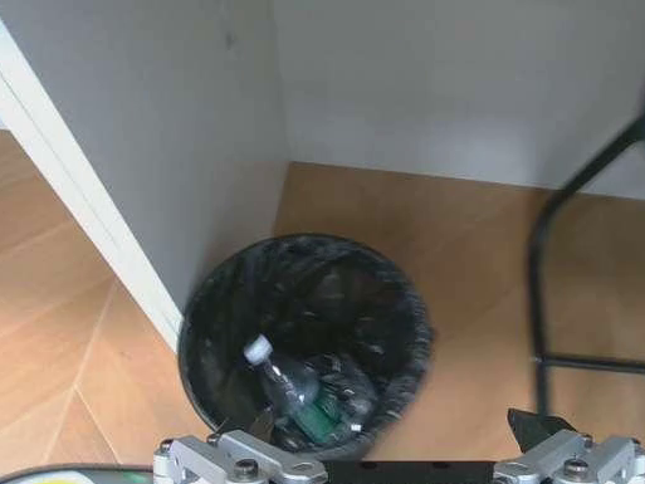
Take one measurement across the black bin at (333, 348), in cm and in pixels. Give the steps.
True size: about 25.1 cm
Endpoints: (186, 309), (424, 372)
Apparent size = sqrt((424 - 186)^2 + (372 - 309)^2) = 246 px
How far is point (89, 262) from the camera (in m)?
0.867
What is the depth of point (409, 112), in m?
0.845
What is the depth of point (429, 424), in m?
0.740
